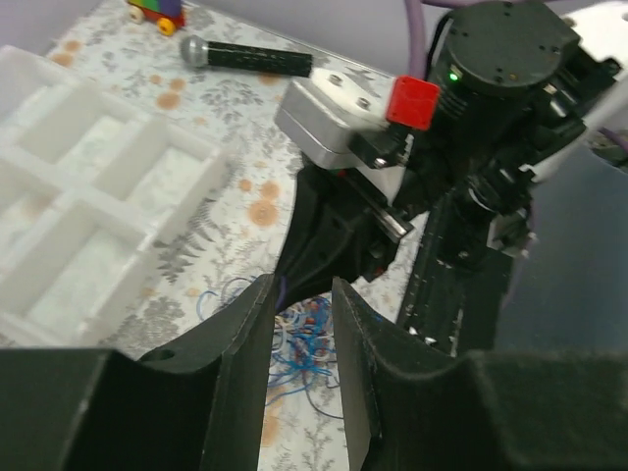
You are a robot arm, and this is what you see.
(1) Find the distance between the spot at (27,239) and the camera. (Unit: cm)
Solution: 43.6cm
(2) How far does the spot at (145,302) lie from the point of view of this shot in cm?
Solution: 50.1cm
(3) What's the camera depth reading for the spot at (548,356) in cm?
Solution: 3.4cm
(4) Tell me how far into the scene the spot at (96,187) sits, measured from the camera. (Unit: cm)
Solution: 48.5cm
